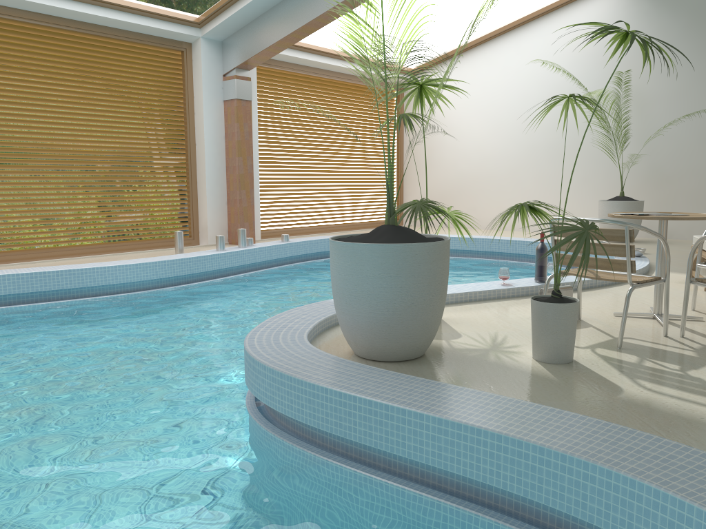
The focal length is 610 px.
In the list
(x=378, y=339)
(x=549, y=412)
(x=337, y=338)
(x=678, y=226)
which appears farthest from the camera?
(x=678, y=226)

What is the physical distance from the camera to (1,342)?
4694mm

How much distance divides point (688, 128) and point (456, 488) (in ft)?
30.5

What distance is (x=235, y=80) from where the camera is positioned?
9055 millimetres

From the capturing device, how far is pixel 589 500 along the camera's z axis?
1.92 m

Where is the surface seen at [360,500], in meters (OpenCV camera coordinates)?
(0.03, 0.90, 2.33)

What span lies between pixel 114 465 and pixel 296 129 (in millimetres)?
9160

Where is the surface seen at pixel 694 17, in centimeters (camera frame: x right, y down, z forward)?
(528, -382, 945)

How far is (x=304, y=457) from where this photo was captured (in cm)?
270

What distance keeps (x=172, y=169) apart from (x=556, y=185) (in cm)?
671

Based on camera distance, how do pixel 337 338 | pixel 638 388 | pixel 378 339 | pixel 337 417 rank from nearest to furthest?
pixel 337 417
pixel 638 388
pixel 378 339
pixel 337 338

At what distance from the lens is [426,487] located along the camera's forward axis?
7.98 ft

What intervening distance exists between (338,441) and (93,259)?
19.8 ft

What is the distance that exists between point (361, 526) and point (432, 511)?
11.0 inches

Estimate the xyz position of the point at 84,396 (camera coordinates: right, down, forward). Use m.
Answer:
(-1.53, 0.75, 3.49)

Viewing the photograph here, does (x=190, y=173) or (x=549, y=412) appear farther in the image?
(x=190, y=173)

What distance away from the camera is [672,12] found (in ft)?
31.6

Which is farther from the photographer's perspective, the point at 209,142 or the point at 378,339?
the point at 209,142

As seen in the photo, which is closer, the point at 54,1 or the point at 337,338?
the point at 337,338

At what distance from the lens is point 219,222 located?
30.9ft

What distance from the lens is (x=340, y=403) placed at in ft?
8.46

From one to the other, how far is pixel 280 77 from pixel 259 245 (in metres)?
3.71

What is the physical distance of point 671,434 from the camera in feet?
7.54
